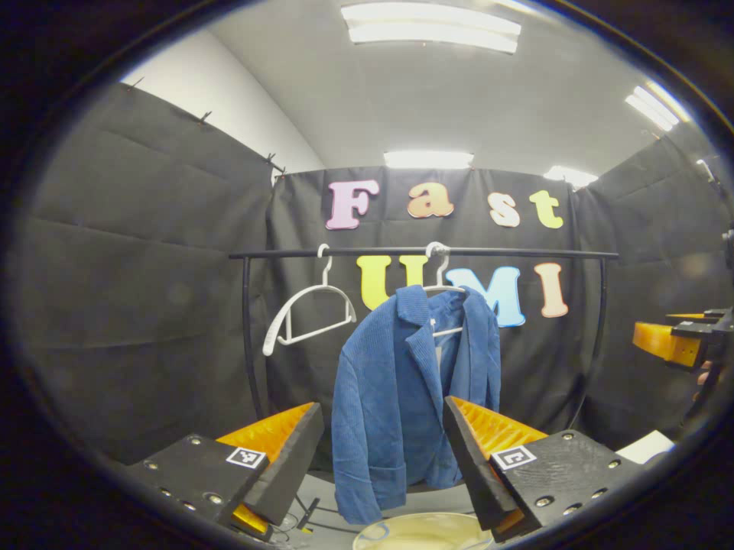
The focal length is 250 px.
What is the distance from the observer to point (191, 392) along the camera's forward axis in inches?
26.27

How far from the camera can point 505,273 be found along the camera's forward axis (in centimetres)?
106.2

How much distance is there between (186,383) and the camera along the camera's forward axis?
0.665m

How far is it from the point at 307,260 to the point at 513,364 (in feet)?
4.010

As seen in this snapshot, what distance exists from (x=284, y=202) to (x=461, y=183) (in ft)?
3.565

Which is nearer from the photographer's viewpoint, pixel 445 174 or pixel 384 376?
pixel 384 376

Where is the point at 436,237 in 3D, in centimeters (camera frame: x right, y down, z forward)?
(35.7, -22.4, 121.4)

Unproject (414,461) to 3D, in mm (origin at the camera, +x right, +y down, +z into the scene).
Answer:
(104, 499, 405)

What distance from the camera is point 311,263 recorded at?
1279 millimetres

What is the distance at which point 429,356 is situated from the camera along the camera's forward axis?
0.384 m

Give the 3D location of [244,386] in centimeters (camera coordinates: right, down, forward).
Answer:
(-59.1, 59.9, 93.9)

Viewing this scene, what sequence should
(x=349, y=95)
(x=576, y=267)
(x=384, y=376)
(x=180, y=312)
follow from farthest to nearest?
(x=349, y=95) → (x=576, y=267) → (x=180, y=312) → (x=384, y=376)

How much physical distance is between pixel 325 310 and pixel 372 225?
56.8cm

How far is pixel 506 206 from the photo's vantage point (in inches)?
45.09

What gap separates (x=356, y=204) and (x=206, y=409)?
140.9 cm

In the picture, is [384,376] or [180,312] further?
[180,312]

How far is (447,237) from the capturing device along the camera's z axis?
1.198 metres

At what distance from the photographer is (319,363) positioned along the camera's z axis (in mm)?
1094

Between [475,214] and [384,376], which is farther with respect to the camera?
[475,214]

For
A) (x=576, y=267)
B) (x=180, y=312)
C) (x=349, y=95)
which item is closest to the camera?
(x=180, y=312)

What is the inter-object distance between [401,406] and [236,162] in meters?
1.534

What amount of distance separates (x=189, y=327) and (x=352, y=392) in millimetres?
802

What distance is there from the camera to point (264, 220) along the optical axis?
4.512ft
